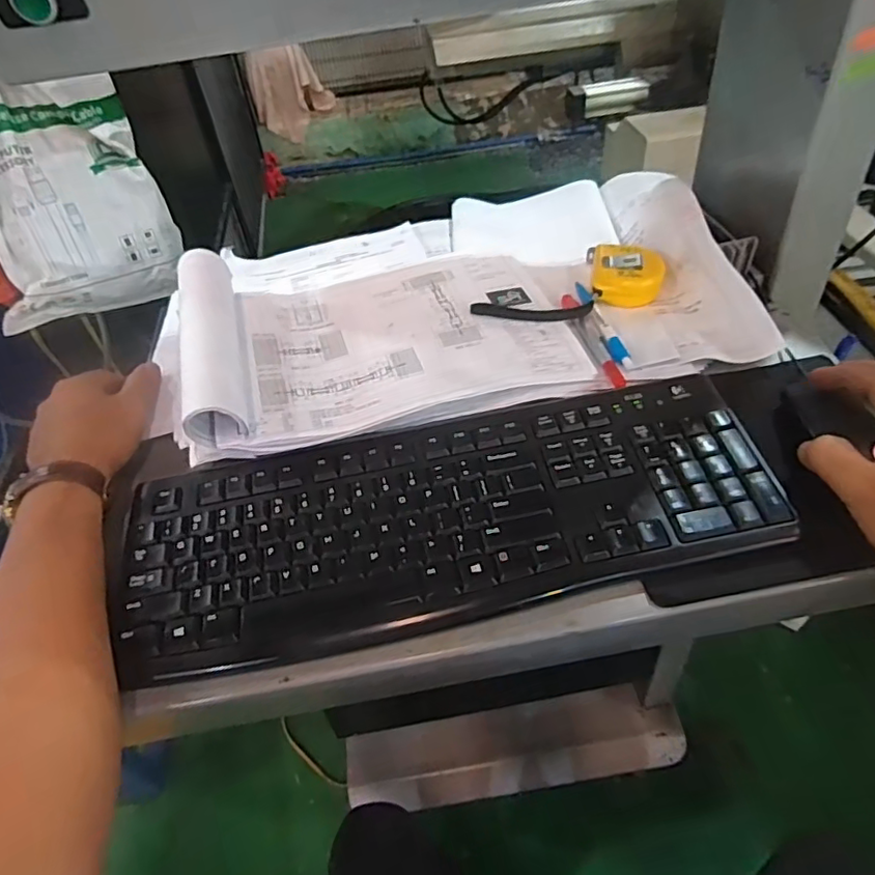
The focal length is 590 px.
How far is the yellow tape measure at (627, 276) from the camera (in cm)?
54.7
